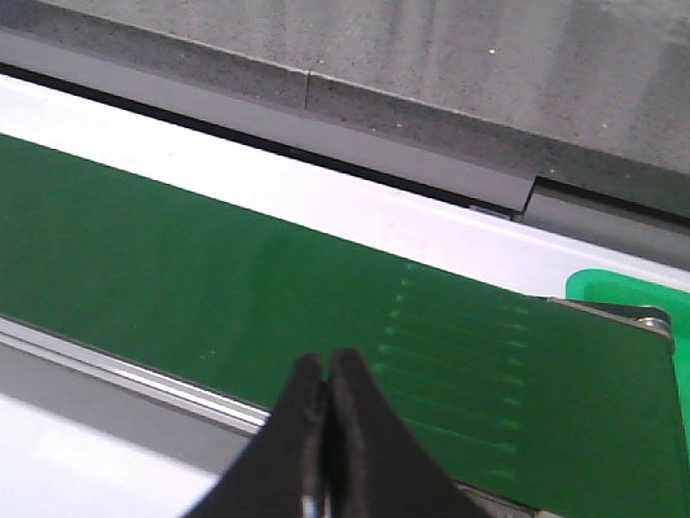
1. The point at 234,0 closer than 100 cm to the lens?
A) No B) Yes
B) Yes
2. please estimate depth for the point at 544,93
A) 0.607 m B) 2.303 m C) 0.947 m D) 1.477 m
A) 0.607 m
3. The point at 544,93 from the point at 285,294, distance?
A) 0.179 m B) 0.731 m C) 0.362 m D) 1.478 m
C) 0.362 m
